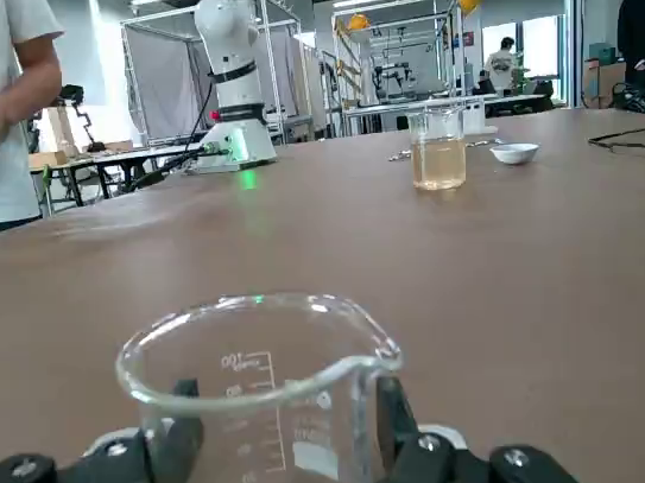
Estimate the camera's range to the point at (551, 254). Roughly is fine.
33 centimetres
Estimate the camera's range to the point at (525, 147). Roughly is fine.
70 centimetres
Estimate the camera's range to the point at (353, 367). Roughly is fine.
13 centimetres
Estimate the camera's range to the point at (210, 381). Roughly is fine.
16 centimetres
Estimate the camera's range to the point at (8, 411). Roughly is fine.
22 centimetres
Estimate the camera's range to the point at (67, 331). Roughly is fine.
31 centimetres
